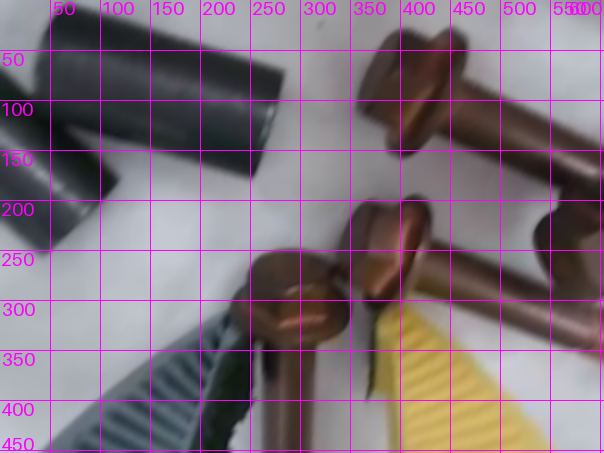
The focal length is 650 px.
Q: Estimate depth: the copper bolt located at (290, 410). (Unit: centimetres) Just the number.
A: 11.6
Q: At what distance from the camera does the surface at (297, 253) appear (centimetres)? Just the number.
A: 11.4
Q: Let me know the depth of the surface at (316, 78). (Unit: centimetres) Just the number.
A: 10.7
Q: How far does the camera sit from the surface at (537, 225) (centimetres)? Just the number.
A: 10.0
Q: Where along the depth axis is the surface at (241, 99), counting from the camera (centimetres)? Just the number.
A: 9.3
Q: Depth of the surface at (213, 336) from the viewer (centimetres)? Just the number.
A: 11.4
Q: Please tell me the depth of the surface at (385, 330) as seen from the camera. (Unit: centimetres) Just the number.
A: 11.2
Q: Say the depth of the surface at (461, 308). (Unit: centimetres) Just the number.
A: 11.1
